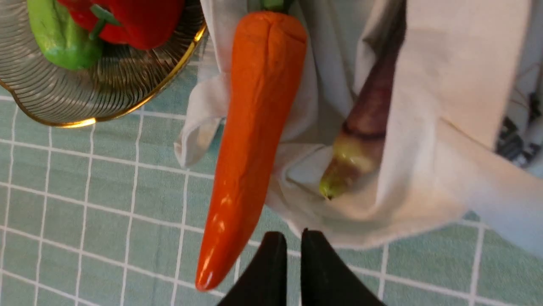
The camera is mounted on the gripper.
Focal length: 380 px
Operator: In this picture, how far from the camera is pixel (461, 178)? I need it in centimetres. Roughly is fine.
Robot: 18 cm
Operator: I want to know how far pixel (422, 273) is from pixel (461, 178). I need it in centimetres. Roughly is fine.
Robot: 9 cm
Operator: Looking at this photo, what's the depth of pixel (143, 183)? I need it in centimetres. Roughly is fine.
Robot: 31 cm
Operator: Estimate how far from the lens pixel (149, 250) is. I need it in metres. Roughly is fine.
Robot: 0.31 m
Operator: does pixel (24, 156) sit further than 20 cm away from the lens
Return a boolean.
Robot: true
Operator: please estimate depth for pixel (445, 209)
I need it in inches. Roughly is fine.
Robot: 7 in
